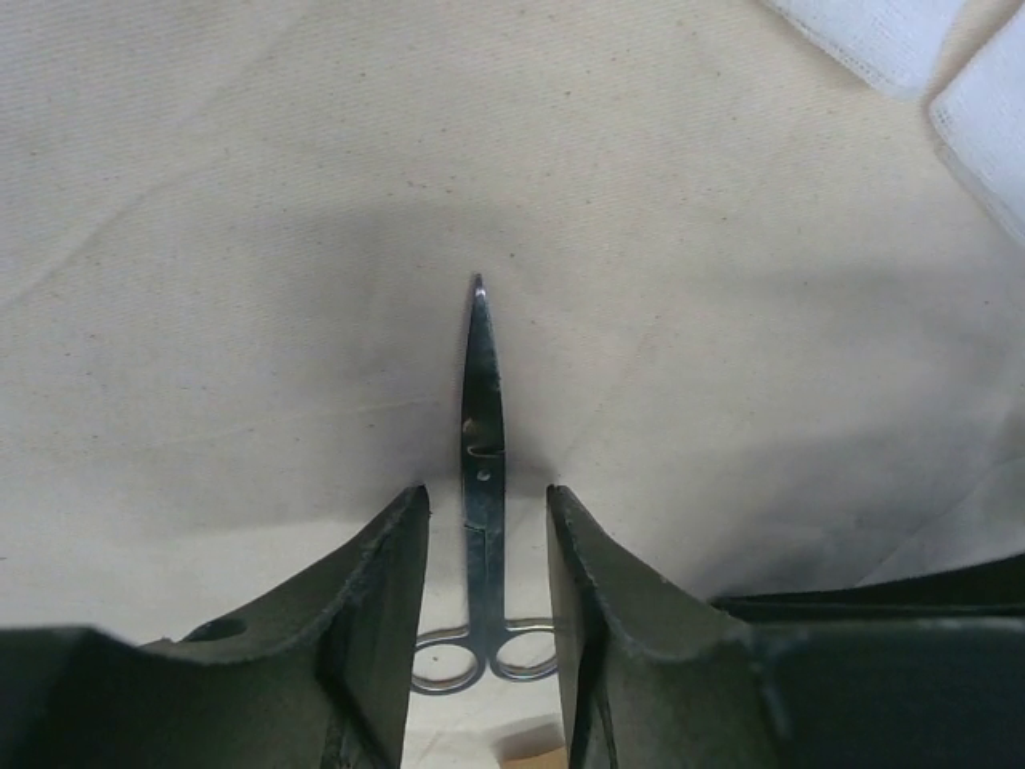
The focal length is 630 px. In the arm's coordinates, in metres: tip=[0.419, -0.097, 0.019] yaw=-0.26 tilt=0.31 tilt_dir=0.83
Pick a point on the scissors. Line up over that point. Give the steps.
Scissors: pixel (489, 632)
Going straight down, the gripper lands at: (488, 492)
Offset right in the picture ≈ 0.000 m
Offset up in the picture ≈ -0.055 m
Picture right, in the arm's axes = (cos(yaw), sin(yaw)) = (cos(-0.26), sin(-0.26)) = (0.966, -0.257)
Picture up, in the arm's axes = (-sin(yaw), cos(yaw)) = (0.257, 0.966)
Move = offset right · picture right + offset up · picture up = 0.000 · (0.966, -0.257) + (-0.055) · (0.257, 0.966) = (-0.014, -0.053) m
Target = tip + move = (0.419, -0.097) + (-0.014, -0.053) = (0.405, -0.150) m
Distance to move = √((-0.014)² + (-0.053)²) = 0.055 m
Lined up before moving (within 0.02 m)? 0.055 ≥ 0.02, so no
